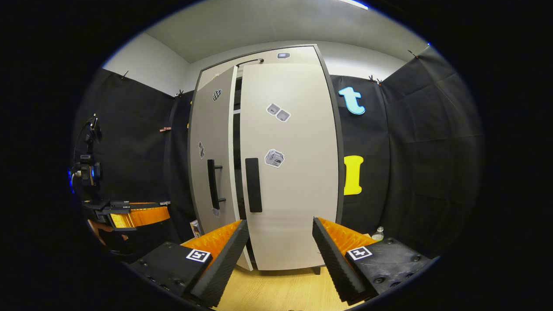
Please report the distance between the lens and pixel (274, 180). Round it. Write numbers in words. Thirty-six centimetres
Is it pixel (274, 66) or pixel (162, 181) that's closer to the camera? Pixel (274, 66)
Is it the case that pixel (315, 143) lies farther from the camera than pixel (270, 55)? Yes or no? No
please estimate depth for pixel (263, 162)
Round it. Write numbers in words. Thirty-six centimetres
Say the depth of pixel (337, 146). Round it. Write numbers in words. Thirty-five centimetres
